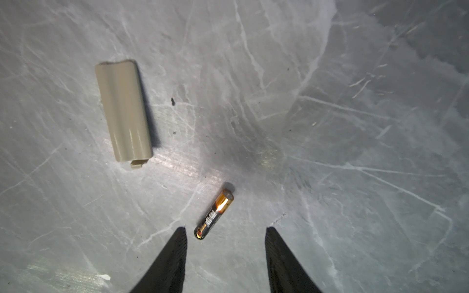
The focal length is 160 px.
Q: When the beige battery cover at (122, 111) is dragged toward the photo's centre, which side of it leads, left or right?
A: right
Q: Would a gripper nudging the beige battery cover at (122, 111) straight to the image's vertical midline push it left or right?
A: right
